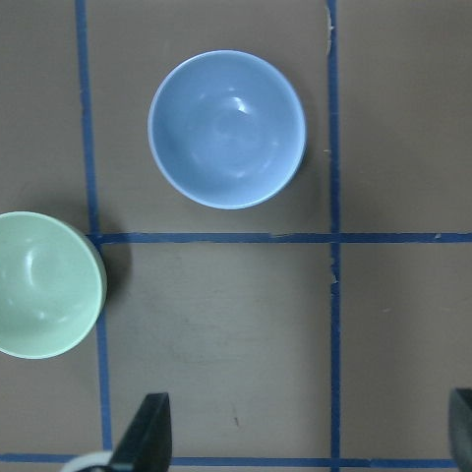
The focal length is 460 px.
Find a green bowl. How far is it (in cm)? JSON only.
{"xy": [30, 277], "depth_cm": 45.9}
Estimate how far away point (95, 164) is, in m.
0.456
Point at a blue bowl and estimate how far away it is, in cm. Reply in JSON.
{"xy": [227, 120], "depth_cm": 43.6}
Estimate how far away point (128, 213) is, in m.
0.460
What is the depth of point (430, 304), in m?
0.462
